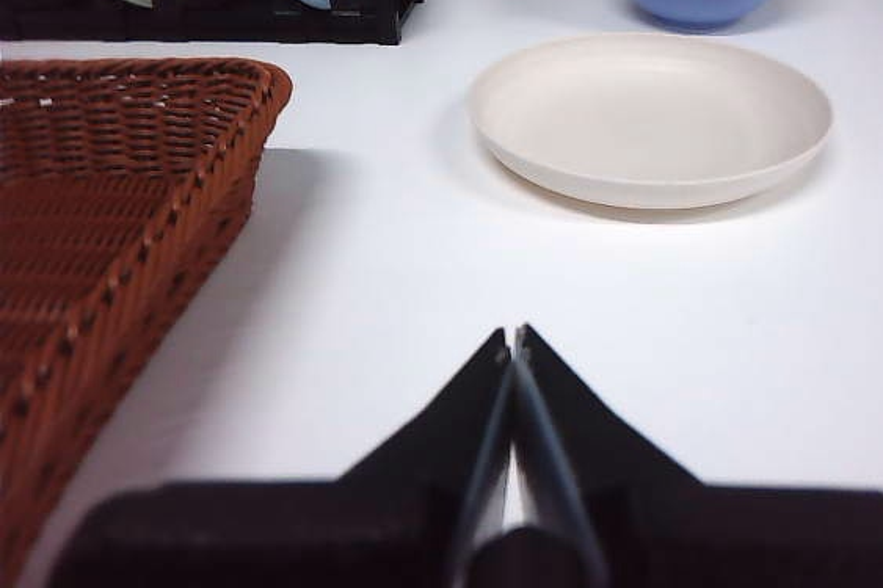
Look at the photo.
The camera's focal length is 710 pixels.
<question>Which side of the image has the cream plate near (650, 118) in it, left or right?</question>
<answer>right</answer>
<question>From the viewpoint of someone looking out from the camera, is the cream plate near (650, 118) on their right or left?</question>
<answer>right</answer>
